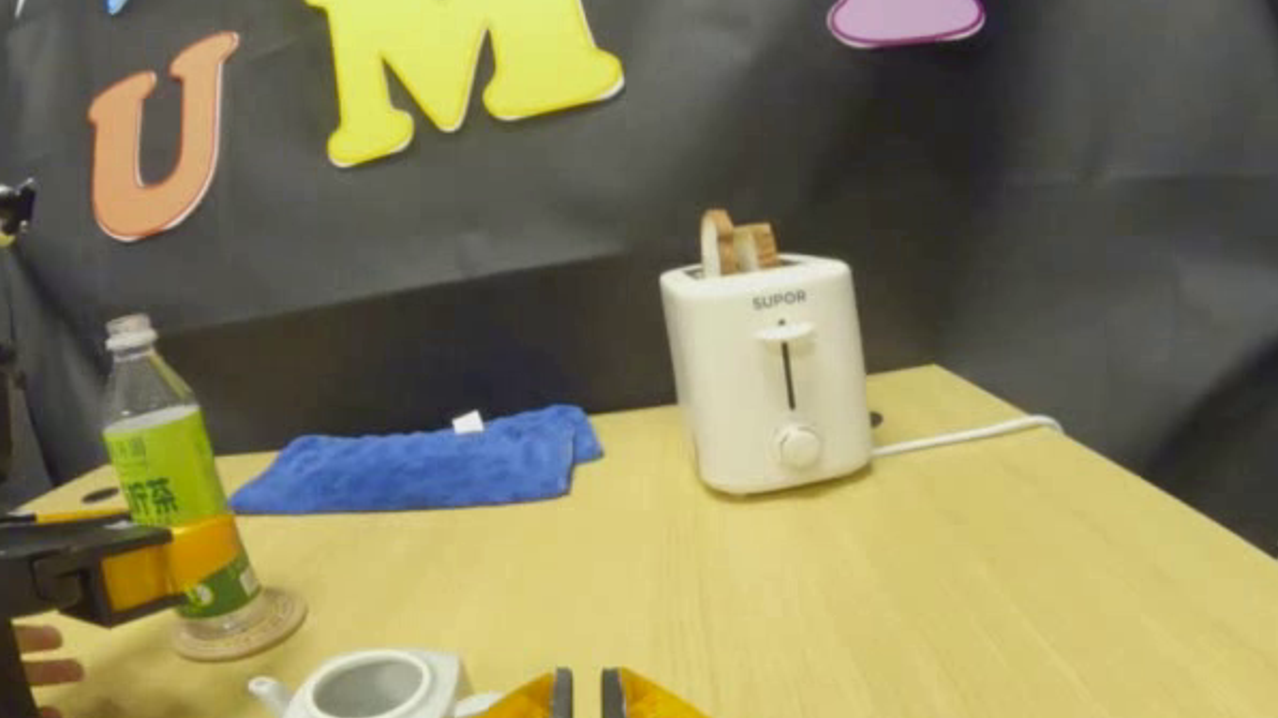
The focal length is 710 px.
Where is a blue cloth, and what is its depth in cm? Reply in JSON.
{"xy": [425, 470], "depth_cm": 63.0}
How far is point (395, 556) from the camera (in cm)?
48.3
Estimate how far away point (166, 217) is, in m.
0.828
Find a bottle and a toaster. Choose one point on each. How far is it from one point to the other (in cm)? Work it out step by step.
Bottle: at (157, 438), depth ≈ 31.9 cm
Toaster: at (768, 363), depth ≈ 45.0 cm
Gap in the image plane ≈ 34.7 cm
Depth gap = 45.0 − 31.9 = 13.1 cm
Total distance = √(gap in the image plane² + depth gap²) = √(34.7² + 13.1²) = 37.1 cm
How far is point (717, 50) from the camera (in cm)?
59.6
